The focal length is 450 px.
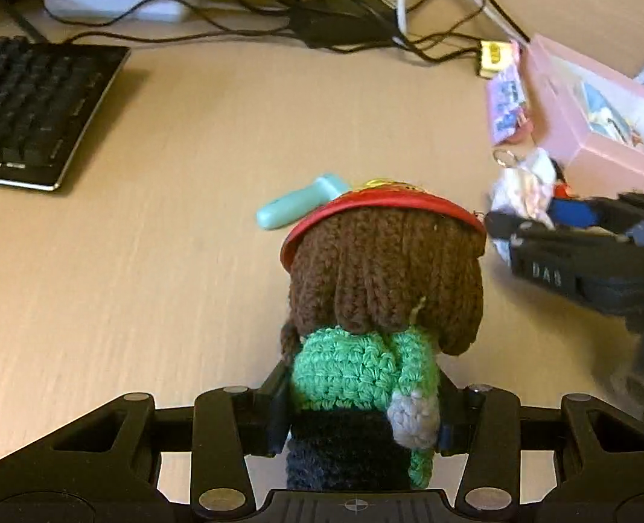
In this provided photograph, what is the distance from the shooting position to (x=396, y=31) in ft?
1.250

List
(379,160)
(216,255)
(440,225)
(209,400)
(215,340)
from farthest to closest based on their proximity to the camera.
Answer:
(379,160)
(216,255)
(215,340)
(440,225)
(209,400)

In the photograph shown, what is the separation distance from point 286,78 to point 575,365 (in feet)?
1.024

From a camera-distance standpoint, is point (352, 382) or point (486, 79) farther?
point (486, 79)

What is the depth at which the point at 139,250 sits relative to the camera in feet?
0.772

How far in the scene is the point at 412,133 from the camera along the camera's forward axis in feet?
1.132

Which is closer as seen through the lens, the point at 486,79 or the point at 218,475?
the point at 218,475

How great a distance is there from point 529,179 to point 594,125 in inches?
5.53

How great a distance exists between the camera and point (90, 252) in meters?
0.227

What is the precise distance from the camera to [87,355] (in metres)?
0.195

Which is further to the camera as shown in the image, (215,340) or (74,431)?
(215,340)

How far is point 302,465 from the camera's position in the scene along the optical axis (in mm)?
104

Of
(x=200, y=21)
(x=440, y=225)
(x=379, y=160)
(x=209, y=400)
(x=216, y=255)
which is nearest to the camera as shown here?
(x=209, y=400)

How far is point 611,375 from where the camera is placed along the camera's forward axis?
0.787 feet

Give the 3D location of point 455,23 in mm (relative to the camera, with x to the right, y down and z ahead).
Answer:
(150, -275, 452)

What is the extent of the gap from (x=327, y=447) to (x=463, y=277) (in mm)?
58

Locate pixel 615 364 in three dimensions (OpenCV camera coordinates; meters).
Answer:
(0.191, 0.069, 0.246)

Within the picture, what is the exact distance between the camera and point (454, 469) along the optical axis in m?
0.196

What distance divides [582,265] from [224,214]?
19.4 cm

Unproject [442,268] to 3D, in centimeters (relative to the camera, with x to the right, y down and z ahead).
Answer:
(3.2, 0.2, 11.9)

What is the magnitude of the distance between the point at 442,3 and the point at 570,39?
171mm

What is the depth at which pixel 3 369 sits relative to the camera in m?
0.179

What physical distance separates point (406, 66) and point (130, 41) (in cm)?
27.1
